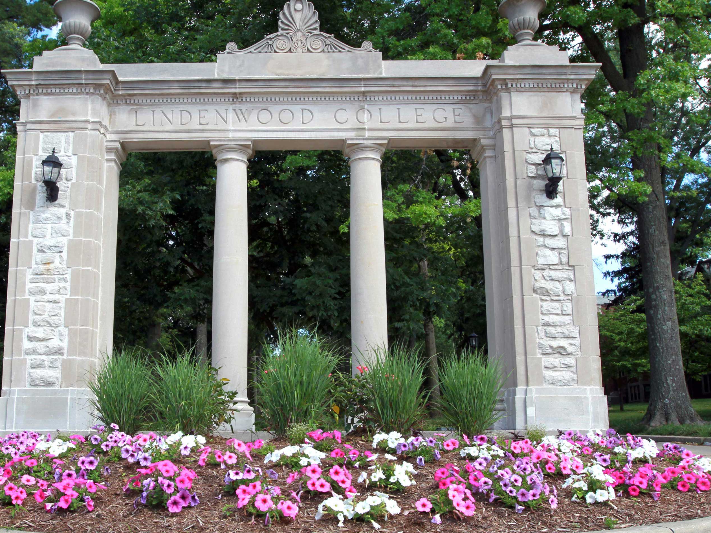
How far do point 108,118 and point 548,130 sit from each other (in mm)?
7083

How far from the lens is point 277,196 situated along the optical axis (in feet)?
62.2

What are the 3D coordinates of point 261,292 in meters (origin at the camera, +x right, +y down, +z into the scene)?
(-2.37, 0.65, 18.13)

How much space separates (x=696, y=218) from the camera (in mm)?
26875

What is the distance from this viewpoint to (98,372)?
8812mm

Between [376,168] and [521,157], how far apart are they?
2282mm

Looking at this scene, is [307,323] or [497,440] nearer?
[497,440]

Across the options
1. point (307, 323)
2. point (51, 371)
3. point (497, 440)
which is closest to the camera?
point (497, 440)

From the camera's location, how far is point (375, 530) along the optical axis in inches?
177

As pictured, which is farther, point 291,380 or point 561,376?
point 561,376

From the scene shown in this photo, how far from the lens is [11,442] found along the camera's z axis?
674 centimetres

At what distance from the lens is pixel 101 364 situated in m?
10.1

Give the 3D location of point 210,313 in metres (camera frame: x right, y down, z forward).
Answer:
(-4.07, 1.31, 20.16)

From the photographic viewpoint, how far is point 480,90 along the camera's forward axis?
12045mm

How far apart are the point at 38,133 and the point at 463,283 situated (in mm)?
13614

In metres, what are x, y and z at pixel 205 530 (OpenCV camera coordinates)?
(-0.94, 1.65, 4.49)

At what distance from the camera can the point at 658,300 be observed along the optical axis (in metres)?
16.9

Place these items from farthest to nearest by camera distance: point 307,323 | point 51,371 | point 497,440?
point 307,323 > point 51,371 > point 497,440

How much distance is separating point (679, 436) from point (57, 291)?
1194 centimetres

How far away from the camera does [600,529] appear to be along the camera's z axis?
185 inches

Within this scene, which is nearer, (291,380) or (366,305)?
(291,380)

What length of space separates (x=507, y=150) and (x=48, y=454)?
8.17 metres

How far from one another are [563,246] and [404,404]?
211 inches
